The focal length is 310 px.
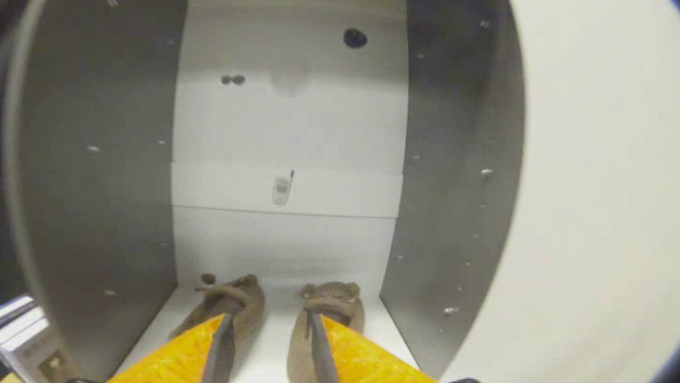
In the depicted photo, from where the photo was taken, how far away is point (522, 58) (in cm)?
18.8

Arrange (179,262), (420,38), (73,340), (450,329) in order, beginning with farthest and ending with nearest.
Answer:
(179,262)
(420,38)
(450,329)
(73,340)

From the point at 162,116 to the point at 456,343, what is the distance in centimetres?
45.4

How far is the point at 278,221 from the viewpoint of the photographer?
441 millimetres

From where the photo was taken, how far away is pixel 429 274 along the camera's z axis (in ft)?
1.126

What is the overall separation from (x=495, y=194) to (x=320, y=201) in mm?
262

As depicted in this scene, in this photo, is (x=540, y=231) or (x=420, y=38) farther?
(x=420, y=38)

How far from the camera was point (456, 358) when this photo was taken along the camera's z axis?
0.800 feet

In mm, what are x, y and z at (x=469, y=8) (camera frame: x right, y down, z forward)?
(142, -208, 243)

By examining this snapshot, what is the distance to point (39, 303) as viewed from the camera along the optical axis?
135mm

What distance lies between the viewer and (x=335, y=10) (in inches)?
15.97

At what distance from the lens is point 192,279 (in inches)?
17.36

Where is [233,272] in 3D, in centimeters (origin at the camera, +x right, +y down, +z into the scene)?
(-16.2, 14.6, 44.8)

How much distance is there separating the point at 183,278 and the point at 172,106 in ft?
1.018

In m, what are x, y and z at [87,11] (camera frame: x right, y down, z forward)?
(-0.195, -0.174, 0.147)

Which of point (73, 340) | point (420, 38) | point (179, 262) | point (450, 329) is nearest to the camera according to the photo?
point (73, 340)

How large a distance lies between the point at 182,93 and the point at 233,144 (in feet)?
0.386

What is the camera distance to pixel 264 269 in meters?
0.454

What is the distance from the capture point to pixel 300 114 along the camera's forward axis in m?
0.424

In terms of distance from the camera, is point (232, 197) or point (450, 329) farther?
point (232, 197)

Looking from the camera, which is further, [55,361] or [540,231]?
[55,361]

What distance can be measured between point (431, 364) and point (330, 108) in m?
0.397

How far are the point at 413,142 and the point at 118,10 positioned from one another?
15.83 inches
